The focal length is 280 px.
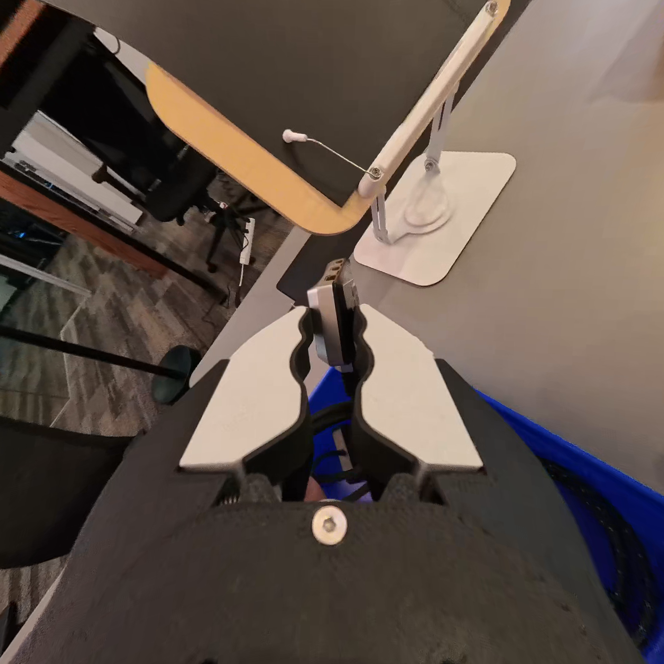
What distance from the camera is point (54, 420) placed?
2.53 m

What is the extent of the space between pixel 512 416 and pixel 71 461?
1028mm

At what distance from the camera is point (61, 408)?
8.348 feet

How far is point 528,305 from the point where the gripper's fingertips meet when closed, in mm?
284

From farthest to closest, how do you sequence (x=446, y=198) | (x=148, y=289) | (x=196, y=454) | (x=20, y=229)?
(x=20, y=229), (x=148, y=289), (x=446, y=198), (x=196, y=454)

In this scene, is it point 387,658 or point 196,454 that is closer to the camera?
point 387,658

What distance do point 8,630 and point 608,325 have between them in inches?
56.51

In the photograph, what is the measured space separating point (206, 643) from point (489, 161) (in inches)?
20.85

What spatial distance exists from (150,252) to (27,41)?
87.7 centimetres

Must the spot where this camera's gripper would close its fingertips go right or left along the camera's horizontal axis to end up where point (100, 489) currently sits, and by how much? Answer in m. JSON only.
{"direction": "left", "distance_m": 0.665}

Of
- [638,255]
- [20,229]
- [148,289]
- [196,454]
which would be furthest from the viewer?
[20,229]

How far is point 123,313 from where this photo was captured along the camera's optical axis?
2600mm

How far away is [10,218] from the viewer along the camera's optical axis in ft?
14.61

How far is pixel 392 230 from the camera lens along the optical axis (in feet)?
1.47

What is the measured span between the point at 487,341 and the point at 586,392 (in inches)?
3.84

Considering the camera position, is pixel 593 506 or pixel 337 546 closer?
pixel 337 546

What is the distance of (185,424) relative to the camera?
0.234 feet

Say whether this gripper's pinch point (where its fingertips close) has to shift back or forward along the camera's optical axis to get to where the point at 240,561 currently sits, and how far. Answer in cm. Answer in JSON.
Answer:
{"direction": "back", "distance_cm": 9.8}

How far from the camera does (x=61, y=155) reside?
2.69 meters

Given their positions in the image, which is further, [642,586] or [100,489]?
[100,489]

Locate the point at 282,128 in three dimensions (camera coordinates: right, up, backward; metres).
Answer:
(-0.047, 0.194, -0.265)

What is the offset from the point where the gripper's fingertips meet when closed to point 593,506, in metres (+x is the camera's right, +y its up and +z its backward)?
(0.190, -0.137, -0.060)

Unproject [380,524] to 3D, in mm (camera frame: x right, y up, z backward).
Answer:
(8, -34, -49)

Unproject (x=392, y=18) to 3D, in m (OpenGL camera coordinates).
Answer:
(0.058, 0.300, -0.267)

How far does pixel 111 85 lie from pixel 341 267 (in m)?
2.07

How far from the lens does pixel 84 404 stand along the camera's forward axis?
91.73 inches

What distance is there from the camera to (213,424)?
0.07 metres
